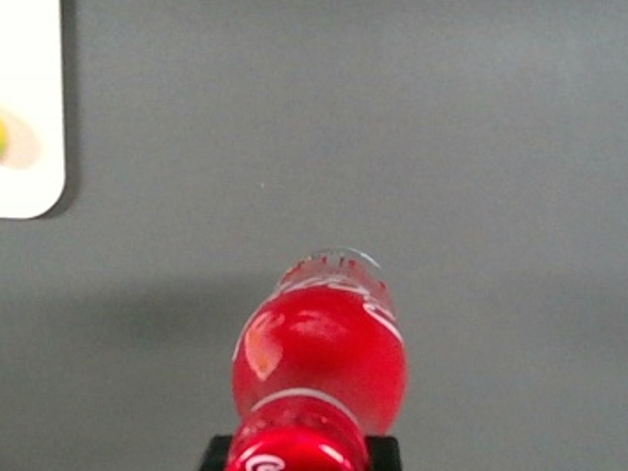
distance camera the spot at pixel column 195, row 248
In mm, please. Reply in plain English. As far as I can tell, the spot at pixel column 195, row 248 is 546 mm from the camera.
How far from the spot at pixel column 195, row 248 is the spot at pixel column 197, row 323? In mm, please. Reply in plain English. The distance separating the spot at pixel column 197, row 323 and the spot at pixel column 195, row 248 is roughly 62 mm.
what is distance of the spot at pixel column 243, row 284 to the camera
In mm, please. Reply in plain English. The spot at pixel column 243, row 284 sits 549 mm from the camera.
